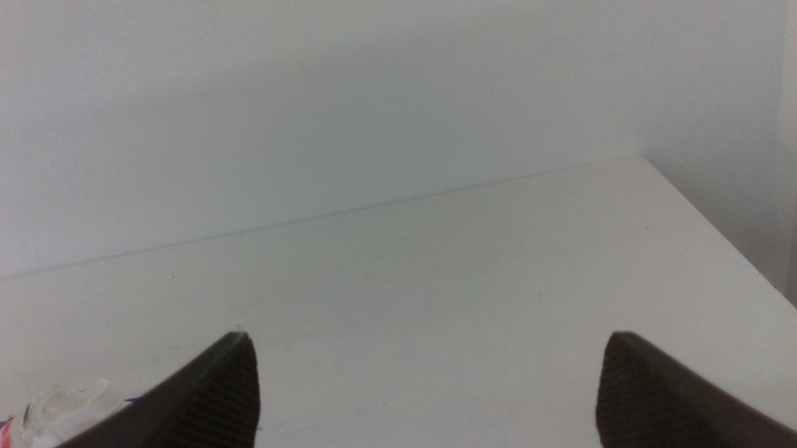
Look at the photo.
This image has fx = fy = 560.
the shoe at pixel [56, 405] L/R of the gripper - left
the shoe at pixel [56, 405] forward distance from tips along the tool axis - 22.2 cm
